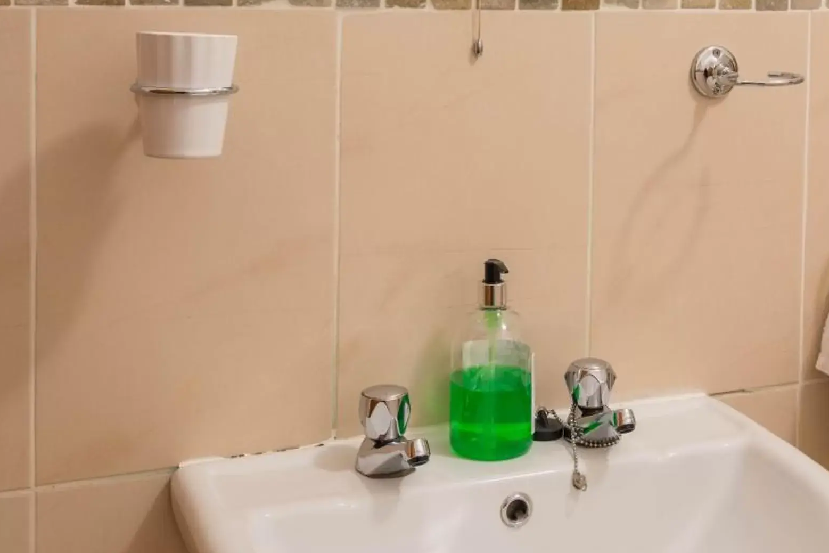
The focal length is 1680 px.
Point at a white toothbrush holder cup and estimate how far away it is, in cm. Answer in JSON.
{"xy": [185, 91], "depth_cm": 132.5}
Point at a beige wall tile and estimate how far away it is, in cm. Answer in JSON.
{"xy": [181, 250], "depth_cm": 144.1}
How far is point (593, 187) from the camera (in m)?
1.603
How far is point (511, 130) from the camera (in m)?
1.563
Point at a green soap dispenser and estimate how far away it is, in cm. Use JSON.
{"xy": [491, 377], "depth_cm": 149.9}
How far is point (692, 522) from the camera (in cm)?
151.4
